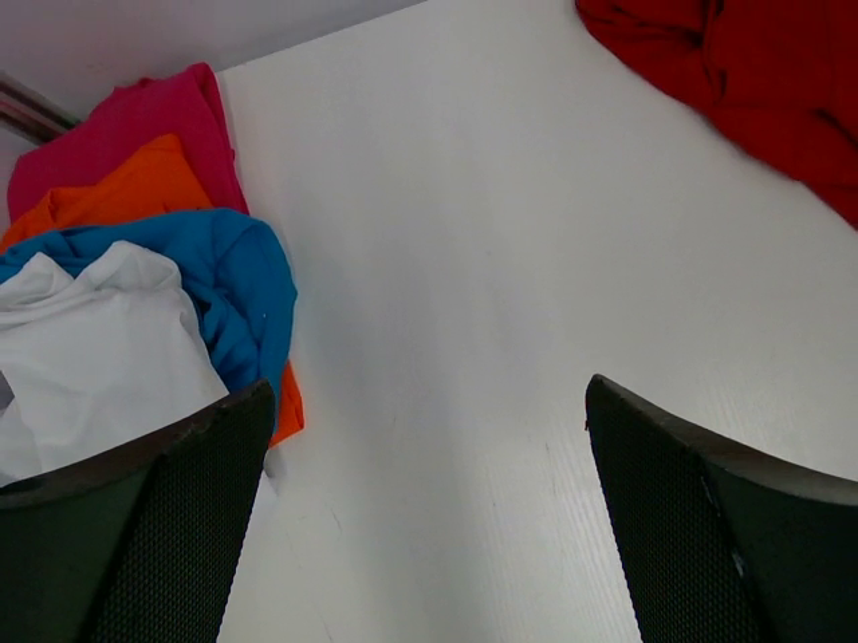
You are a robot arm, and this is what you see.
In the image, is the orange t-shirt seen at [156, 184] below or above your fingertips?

In the image, the orange t-shirt seen at [156, 184] is above the fingertips.

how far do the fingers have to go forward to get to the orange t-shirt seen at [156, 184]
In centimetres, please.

Close to 26.1 cm.

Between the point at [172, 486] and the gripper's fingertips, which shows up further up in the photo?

In the photo, the gripper's fingertips appear further up.

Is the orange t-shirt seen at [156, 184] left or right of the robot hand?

For the orange t-shirt seen at [156, 184], it's left.

